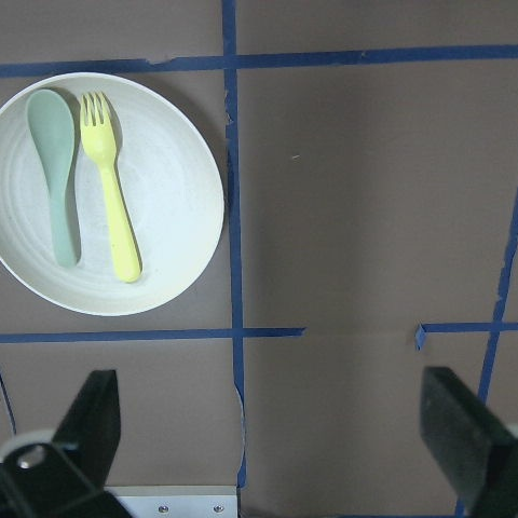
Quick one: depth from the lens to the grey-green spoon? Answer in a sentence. Looking through the camera, the grey-green spoon is about 403mm away.
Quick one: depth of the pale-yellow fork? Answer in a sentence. Looking through the camera, the pale-yellow fork is about 417mm away.
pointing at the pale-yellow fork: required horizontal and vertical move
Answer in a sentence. To point right at the pale-yellow fork, I need to shift 117mm left and 19mm up.
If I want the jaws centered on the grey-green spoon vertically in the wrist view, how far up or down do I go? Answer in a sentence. Aligning the fingers with the grey-green spoon, as seen in the wrist camera, takes a vertical move of 49mm up.
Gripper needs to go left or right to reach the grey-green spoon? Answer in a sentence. Measured against the claw, the grey-green spoon lies left.
